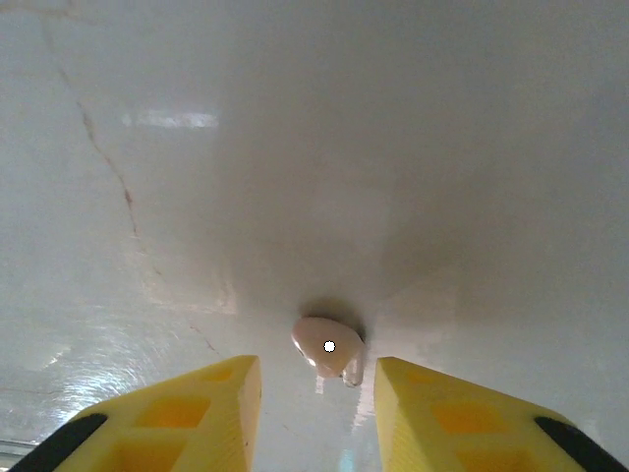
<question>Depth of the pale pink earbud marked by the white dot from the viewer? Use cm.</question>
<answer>10 centimetres.</answer>
